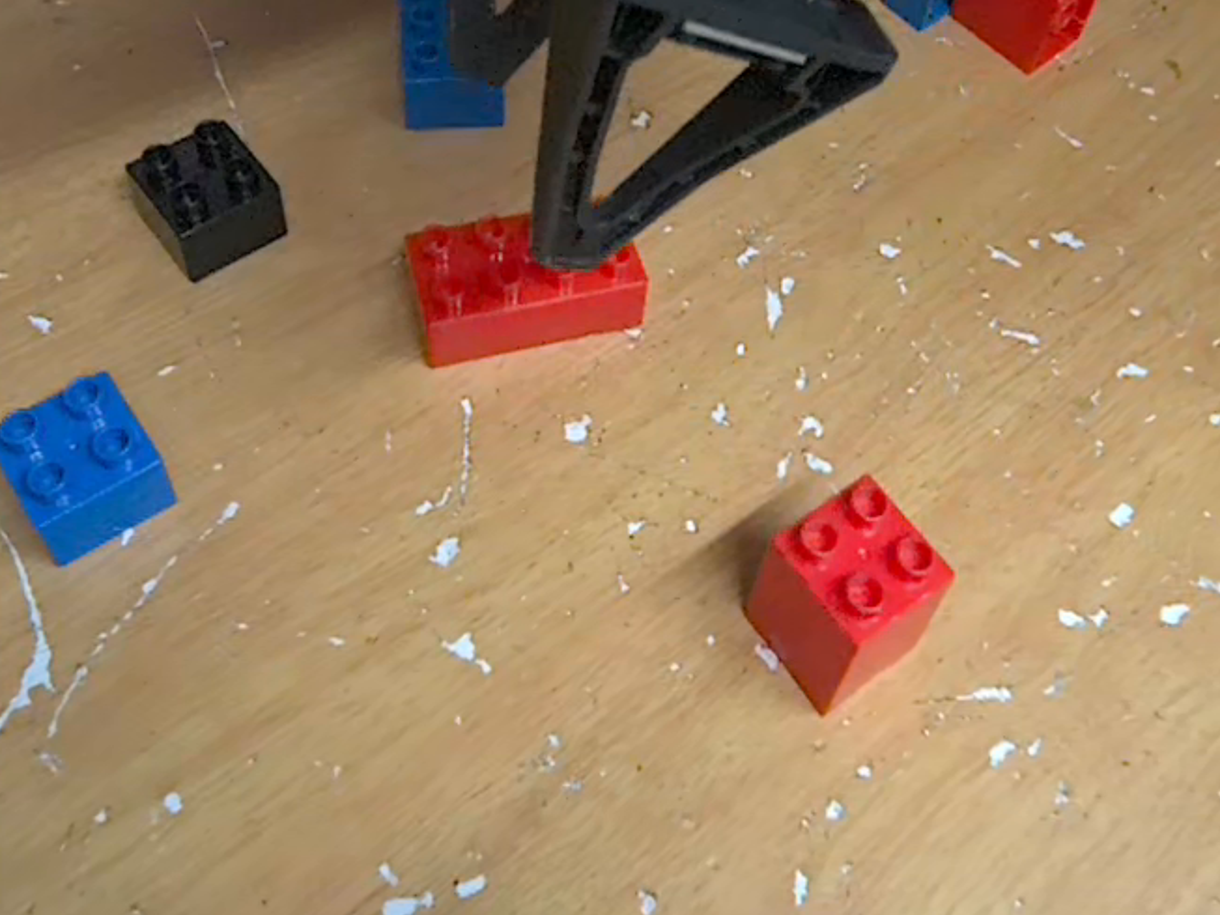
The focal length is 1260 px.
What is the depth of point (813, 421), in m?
0.358
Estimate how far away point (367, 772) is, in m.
0.290
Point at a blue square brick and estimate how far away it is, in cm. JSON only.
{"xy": [83, 469], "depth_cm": 30.3}
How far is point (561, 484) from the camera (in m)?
0.337
